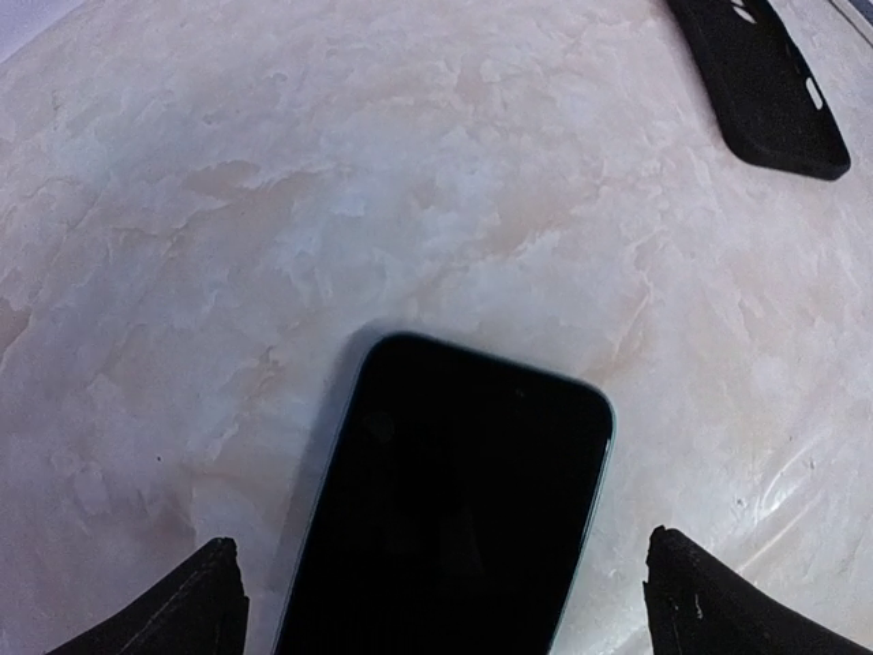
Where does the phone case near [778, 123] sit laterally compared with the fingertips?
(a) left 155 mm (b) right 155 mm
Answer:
(b) right 155 mm
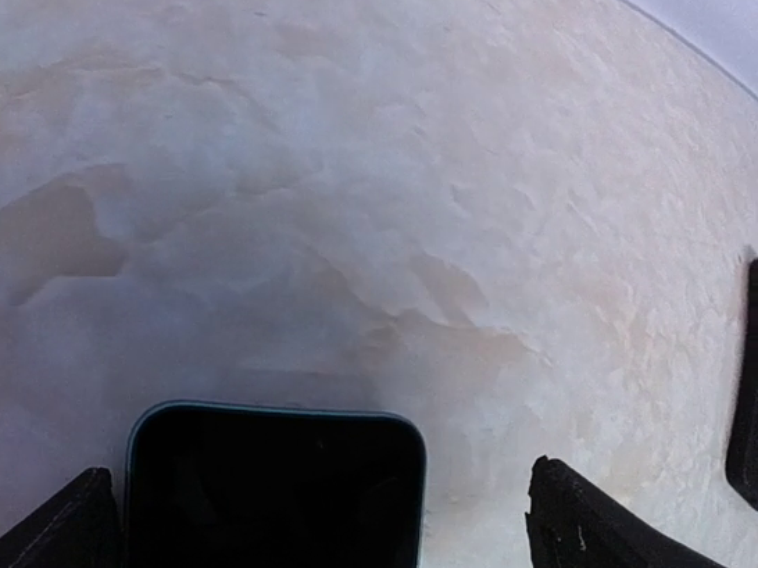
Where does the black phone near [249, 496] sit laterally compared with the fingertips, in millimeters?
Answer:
left 16 mm
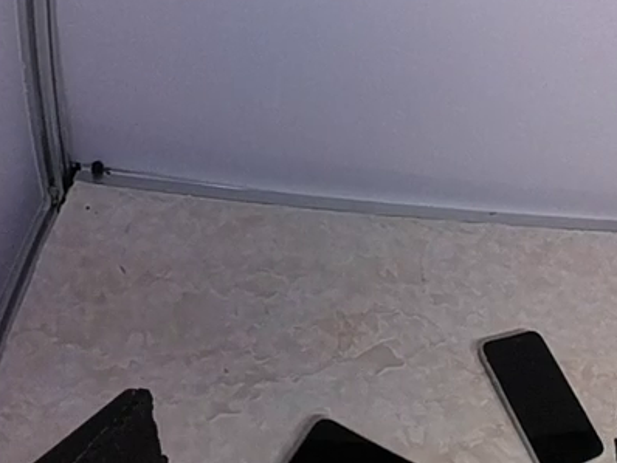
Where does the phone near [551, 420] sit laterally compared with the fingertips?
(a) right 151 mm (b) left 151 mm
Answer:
(a) right 151 mm
